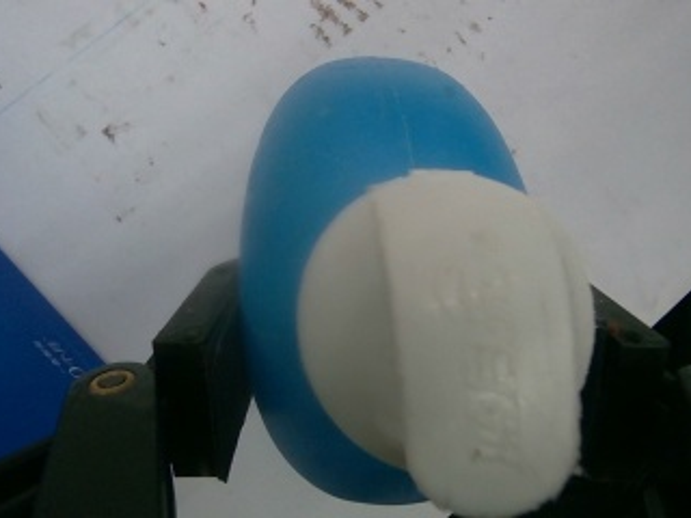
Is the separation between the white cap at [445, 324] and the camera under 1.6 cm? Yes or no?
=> No.
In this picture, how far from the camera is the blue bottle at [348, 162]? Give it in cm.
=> Somewhere near 6.7 cm.
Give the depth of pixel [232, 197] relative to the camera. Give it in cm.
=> I'd estimate 23.3 cm.
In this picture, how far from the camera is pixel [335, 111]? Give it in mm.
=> I'd say 76 mm.
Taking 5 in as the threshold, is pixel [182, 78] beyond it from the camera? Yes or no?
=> Yes.
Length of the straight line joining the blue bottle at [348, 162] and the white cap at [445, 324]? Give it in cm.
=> That's roughly 3.8 cm.
